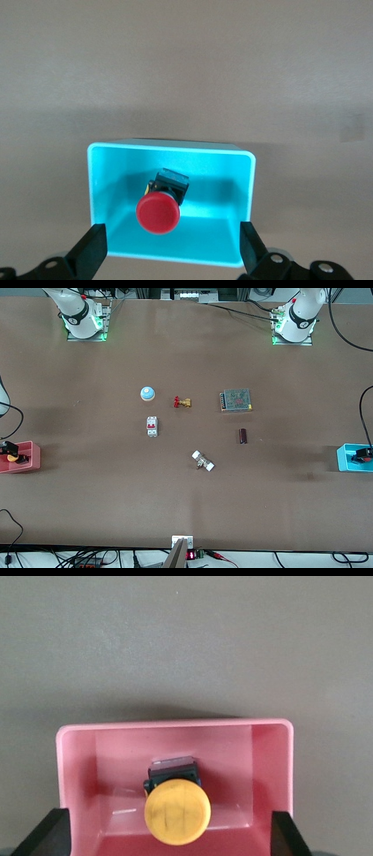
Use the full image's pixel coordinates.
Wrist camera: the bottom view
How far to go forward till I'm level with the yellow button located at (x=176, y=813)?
Around 0.033 m
